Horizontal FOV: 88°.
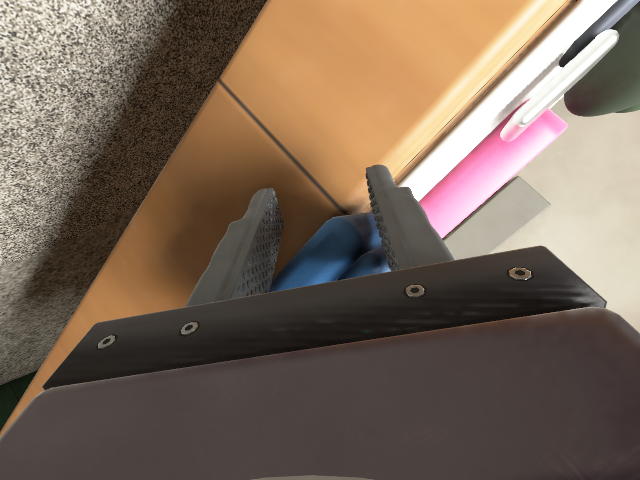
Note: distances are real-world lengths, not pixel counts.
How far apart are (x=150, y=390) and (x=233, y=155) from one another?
215mm

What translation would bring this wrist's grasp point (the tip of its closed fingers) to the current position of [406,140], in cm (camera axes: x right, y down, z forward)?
(5.1, -3.7, 1.7)

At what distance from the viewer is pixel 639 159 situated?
1479 mm

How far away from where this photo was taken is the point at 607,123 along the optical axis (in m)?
1.509

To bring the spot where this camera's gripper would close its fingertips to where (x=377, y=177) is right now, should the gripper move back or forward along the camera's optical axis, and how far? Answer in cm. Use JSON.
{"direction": "back", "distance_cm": 2.7}

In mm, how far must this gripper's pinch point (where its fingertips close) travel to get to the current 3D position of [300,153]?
59

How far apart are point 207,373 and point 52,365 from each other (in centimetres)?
45.4

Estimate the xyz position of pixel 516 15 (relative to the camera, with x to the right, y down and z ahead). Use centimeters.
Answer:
(10.2, -11.7, 17.1)

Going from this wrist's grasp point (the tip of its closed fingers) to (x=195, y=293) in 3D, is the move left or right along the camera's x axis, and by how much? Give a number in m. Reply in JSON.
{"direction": "left", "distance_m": 0.042}

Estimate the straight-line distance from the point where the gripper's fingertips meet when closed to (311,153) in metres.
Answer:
0.055

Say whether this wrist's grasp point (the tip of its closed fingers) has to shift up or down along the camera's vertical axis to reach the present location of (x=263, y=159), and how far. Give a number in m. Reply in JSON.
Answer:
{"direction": "up", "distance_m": 0.035}

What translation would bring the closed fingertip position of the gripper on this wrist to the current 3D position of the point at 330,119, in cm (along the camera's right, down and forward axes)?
(0.5, -5.6, 3.3)

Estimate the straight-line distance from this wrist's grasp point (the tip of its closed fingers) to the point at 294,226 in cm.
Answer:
5.8

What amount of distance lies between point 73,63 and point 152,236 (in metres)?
0.675

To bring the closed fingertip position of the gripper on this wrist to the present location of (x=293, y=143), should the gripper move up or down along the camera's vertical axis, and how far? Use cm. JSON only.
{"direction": "up", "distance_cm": 4.4}

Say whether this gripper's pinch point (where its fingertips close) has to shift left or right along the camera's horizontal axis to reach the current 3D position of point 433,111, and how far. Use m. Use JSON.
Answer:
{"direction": "right", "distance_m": 0.065}

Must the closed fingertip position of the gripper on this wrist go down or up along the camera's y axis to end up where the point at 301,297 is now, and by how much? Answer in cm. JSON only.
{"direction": "down", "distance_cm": 3.7}

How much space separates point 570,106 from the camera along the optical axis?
39.2 cm

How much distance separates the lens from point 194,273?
280 mm

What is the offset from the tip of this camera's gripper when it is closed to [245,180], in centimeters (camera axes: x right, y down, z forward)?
(-5.8, -2.1, 6.5)
